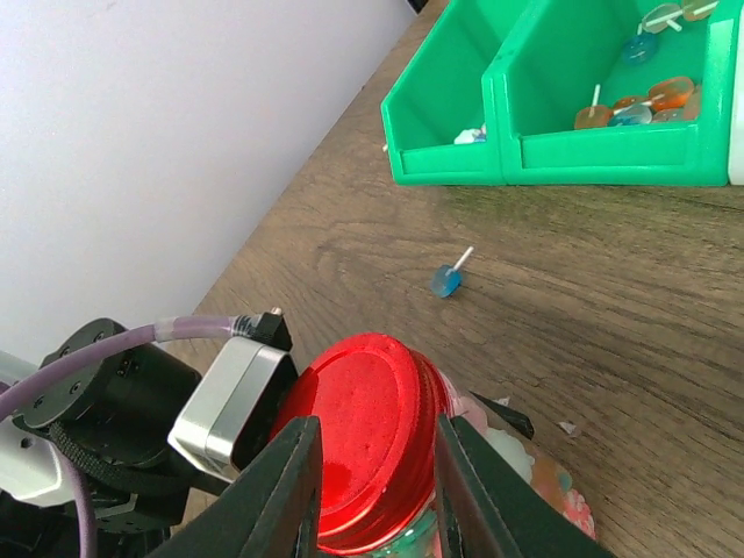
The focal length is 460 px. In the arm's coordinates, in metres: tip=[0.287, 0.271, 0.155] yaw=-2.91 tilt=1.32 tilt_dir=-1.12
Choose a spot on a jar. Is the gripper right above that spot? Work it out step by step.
Jar: at (378, 395)
Spot straight below the gripper: below the picture
Offset right in the picture ~ -0.013 m
Offset up in the picture ~ 0.024 m
Picture right, in the arm's axes = (cos(yaw), sin(yaw)) = (cos(-2.91), sin(-2.91)) = (-0.973, -0.230)
Picture up, in the arm's axes = (-sin(yaw), cos(yaw)) = (0.230, -0.973)
Move = offset right * picture right + offset up * picture up = -0.013 * (-0.973, -0.230) + 0.024 * (0.230, -0.973) = (0.018, -0.020) m
New position = tip + move = (0.287, 0.271) + (0.018, -0.020) = (0.305, 0.251) m
Length of the move = sqrt(0.018**2 + (-0.020)**2) = 0.027 m
Lined up (within 0.02 m)? 0.027 >= 0.02, so no
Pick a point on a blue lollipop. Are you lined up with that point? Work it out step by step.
Blue lollipop: at (448, 278)
Spot straight below the gripper: below the picture
Offset right in the picture ~ -0.044 m
Offset up in the picture ~ 0.181 m
Picture right, in the arm's axes = (cos(yaw), sin(yaw)) = (cos(-2.91), sin(-2.91)) = (-0.973, -0.230)
Picture up, in the arm's axes = (-sin(yaw), cos(yaw)) = (0.230, -0.973)
Move = offset right * picture right + offset up * picture up = -0.044 * (-0.973, -0.230) + 0.181 * (0.230, -0.973) = (0.084, -0.166) m
New position = tip + move = (0.287, 0.271) + (0.084, -0.166) = (0.371, 0.105) m
Length of the move = sqrt(0.084**2 + (-0.166)**2) = 0.186 m
Lined up (within 0.02 m)? 0.186 >= 0.02, so no
